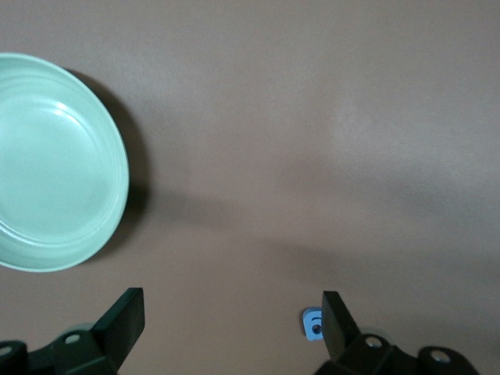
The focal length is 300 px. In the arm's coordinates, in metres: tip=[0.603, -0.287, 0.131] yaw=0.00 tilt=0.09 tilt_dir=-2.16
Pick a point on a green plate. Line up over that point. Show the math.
Green plate: pixel (65, 167)
Where the gripper would land: (248, 231)
Gap right in the image ≈ -0.178 m
Gap up in the image ≈ 0.067 m
Image right, in the arm's axes = (cos(yaw), sin(yaw)) = (cos(0.00), sin(0.00)) = (1.000, 0.000)
Image up, in the arm's axes = (-sin(yaw), cos(yaw)) = (0.000, 1.000)
Move = gap right · image right + gap up · image up = -0.178 · (1.000, 0.000) + 0.067 · (0.000, 1.000) = (-0.178, 0.067) m
Target = tip + move = (0.603, -0.287) + (-0.178, 0.067) = (0.425, -0.220) m
Length of the move = √((-0.178)² + 0.067²) = 0.190 m
Lined up already (within 0.02 m)? 0.190 ≥ 0.02, so no
